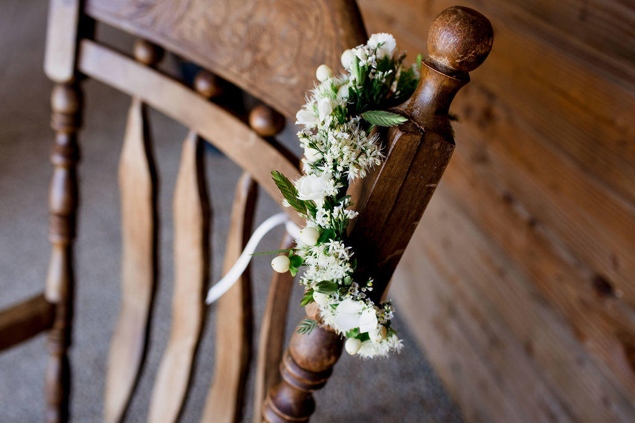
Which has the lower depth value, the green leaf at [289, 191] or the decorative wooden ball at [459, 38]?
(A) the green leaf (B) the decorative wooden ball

B

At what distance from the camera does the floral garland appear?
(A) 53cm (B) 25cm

A

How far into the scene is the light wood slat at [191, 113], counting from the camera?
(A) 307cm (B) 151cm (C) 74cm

C

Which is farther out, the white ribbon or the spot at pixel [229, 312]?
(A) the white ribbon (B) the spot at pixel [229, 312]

B

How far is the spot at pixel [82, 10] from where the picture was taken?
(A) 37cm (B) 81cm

B

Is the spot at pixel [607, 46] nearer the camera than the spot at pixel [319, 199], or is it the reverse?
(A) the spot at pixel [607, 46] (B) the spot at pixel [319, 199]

B

